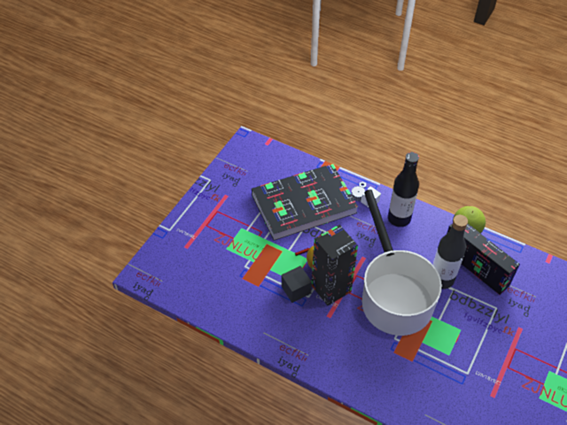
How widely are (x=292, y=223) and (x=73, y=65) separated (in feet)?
6.02

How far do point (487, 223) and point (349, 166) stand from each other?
1.863ft

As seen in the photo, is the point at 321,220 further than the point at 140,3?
No

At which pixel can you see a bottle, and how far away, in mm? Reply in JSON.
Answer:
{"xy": [451, 252], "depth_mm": 1613}

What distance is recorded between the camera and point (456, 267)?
5.447ft

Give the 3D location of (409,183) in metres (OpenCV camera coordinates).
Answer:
(0.295, -0.067, 1.713)

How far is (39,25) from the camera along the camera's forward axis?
3391mm

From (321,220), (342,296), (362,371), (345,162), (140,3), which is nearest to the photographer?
(362,371)

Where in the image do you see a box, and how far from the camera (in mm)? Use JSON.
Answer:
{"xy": [487, 260], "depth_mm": 1678}

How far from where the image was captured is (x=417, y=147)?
9.619ft

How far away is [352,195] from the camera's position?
188.2 cm

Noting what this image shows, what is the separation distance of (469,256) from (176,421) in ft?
3.50

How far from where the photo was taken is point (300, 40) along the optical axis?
3.33 metres

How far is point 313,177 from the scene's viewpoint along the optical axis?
6.225 feet

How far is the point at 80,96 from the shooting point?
3104mm

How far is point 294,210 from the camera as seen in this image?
1.83 m

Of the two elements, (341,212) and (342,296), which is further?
(341,212)

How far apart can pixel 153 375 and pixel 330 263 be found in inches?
40.09

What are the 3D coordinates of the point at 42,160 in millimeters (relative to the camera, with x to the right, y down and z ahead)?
(-947, -204, 2887)
